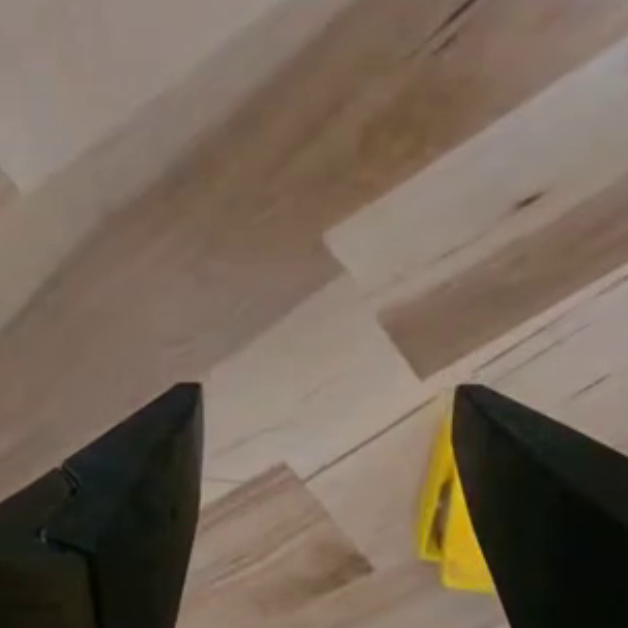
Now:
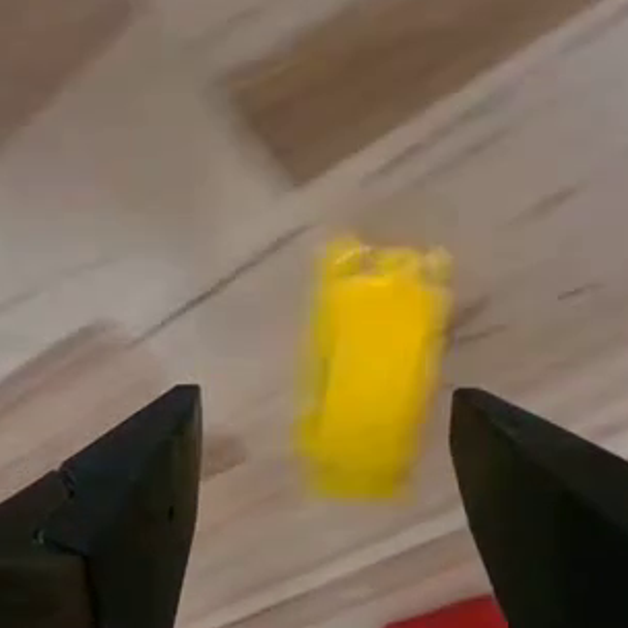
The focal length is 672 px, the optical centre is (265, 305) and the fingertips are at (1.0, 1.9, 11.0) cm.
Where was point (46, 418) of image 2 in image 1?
[226, 538]
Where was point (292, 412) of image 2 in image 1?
[411, 535]
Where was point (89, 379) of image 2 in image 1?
[265, 508]
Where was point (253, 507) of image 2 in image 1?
[377, 609]
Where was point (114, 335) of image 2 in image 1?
[290, 474]
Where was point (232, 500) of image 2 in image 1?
[358, 604]
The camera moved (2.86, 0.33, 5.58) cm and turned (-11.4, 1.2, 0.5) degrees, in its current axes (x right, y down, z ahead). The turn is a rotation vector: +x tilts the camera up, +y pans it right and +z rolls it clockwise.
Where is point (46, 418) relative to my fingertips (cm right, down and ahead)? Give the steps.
Match in image 1: (226, 538)
Lens distortion: small
Without the rotation = (226, 538) rotated by (11.4, -1.2, -0.5) degrees = (215, 397)
Shift in x = 215 - 46 = 169 px
Pixels from centre = 215 - 265 = -50 px
Depth = (focal length * move right - pixels from centre * move ahead) / shift = (672 * 2.86 - (-50) * 5.58) / 169 = (1921.92 - (-279)) / 169 = 2200.92 / 169 = 13.0 cm
Right of the camera = (x - centre x) * depth / focal length = (46 - 265) * 13.0 / 672 = -4.2 cm
Down from the camera = (y - centre y) * depth / focal length = (418 - 305) * 13.0 / 672 = 2.2 cm
Offset = (right, down, depth) - fingertips = (-4.2, 2.2, 13.0) - (1.0, 1.9, 11.0) = (-5.2, 0.3, 2.0) cm
Between the fingers? no
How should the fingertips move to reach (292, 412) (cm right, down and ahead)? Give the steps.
Match in image 1: (411, 535)
Lens distortion: small
Without the rotation = (411, 535) rotated by (11.4, -1.2, -0.5) degrees = (391, 392)
Shift in x = 391 - 292 = 99 px
Pixels from centre = 391 - 265 = 126 px
Depth = (focal length * move right - pixels from centre * move ahead) / shift = (672 * 2.86 - 126 * 5.58) / 99 = (1921.92 - 703.08) / 99 = 1218.84 / 99 = 12.3 cm
Right of the camera = (x - centre x) * depth / focal length = (292 - 265) * 12.3 / 672 = 0.5 cm
Down from the camera = (y - centre y) * depth / focal length = (412 - 305) * 12.3 / 672 = 2.0 cm
Offset = (right, down, depth) - fingertips = (0.5, 2.0, 12.3) - (1.0, 1.9, 11.0) = (-0.5, 0.1, 1.3) cm
Between the fingers? maybe
